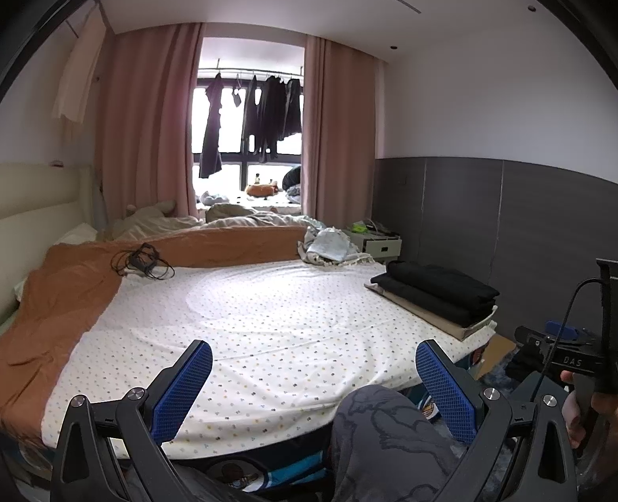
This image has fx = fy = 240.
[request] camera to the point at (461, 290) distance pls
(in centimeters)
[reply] About 57.3 cm from the camera.
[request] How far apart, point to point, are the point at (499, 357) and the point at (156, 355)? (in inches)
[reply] Somewhere around 61.8 in.
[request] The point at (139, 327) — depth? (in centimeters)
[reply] Somewhere near 54.9 cm.
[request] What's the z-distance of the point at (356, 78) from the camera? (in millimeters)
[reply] Its depth is about 1948 mm.
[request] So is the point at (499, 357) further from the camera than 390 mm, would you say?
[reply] yes
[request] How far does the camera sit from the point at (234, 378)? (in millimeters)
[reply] About 418 mm.
